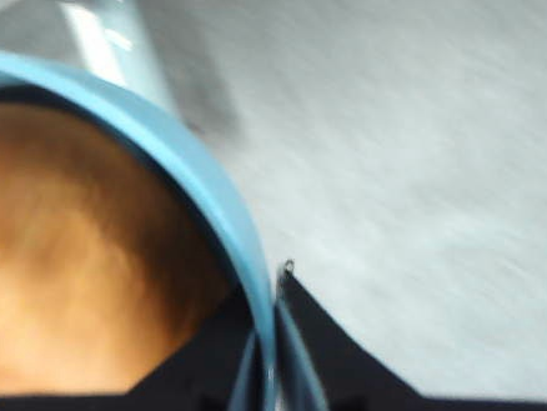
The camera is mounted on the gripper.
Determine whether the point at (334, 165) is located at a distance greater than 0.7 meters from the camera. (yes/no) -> No
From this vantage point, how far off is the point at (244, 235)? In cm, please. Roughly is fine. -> It's about 11 centimeters away.
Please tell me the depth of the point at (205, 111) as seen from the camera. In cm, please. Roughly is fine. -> That's 30 centimeters.
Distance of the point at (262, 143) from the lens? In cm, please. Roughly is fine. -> 29 centimeters.
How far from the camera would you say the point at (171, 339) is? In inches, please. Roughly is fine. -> About 4 inches from the camera.
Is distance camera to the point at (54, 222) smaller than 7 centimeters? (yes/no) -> No
